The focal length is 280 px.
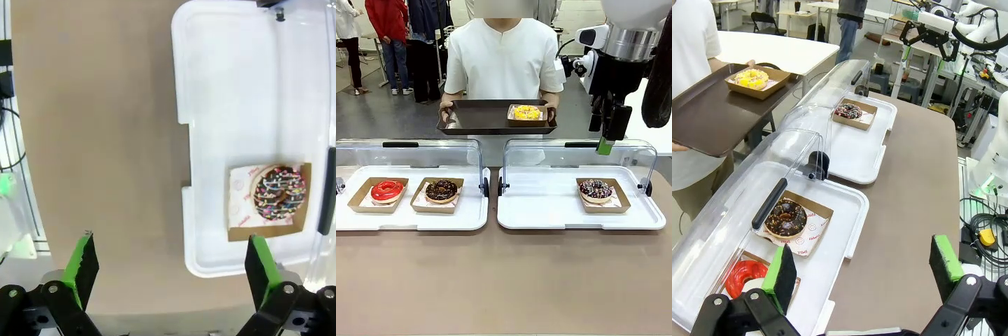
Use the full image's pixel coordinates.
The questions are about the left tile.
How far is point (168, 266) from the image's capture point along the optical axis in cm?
45.0

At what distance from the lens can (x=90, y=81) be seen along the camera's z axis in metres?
0.364

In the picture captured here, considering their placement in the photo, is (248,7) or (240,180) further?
(240,180)

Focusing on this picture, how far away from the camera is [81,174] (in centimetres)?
40.3

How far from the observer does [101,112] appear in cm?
37.7

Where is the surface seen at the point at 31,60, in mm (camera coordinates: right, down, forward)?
(-199, -161, 353)

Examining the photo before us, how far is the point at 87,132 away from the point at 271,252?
35.9 centimetres

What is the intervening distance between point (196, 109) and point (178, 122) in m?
0.031

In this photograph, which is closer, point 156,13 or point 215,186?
point 156,13

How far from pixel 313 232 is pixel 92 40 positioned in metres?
0.470

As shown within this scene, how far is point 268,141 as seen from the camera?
1.287 feet

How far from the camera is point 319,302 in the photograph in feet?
0.261

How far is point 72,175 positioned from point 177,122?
17.6cm

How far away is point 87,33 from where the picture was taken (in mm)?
345

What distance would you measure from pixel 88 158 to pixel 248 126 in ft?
0.781

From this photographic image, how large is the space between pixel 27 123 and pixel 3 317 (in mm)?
364

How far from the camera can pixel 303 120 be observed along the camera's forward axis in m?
0.382

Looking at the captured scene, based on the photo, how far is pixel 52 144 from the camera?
15.34 inches

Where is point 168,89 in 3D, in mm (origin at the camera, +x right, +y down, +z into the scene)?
(2, -107, 369)

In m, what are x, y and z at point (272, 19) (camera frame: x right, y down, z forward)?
(0.153, -0.212, 0.338)
